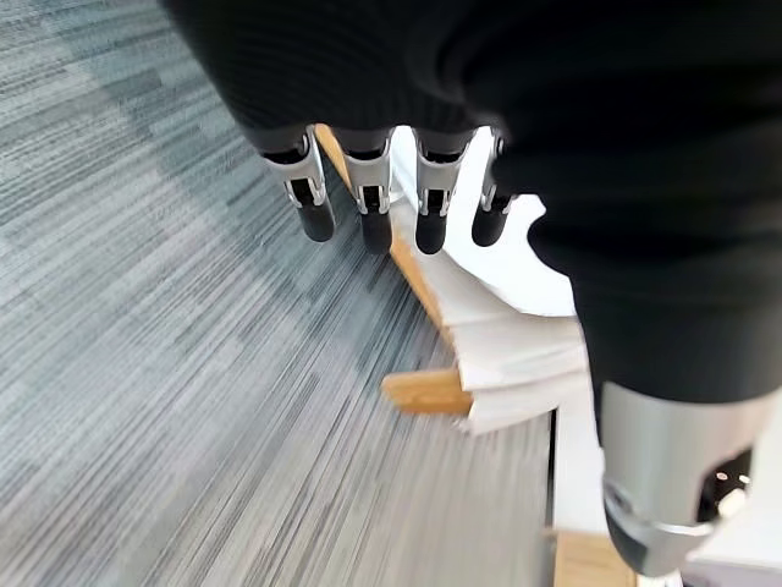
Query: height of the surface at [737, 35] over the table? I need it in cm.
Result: about 58.2 cm
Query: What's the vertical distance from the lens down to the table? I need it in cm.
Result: about 57.7 cm
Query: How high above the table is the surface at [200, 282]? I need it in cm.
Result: about 0.0 cm
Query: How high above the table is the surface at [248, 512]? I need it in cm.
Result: about 0.0 cm
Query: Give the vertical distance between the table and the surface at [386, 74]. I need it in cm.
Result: about 53.9 cm
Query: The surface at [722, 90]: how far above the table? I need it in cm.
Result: about 58.0 cm
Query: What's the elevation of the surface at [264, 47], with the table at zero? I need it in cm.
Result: about 52.5 cm
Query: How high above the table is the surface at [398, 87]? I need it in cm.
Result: about 53.9 cm
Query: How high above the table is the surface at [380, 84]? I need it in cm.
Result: about 53.6 cm
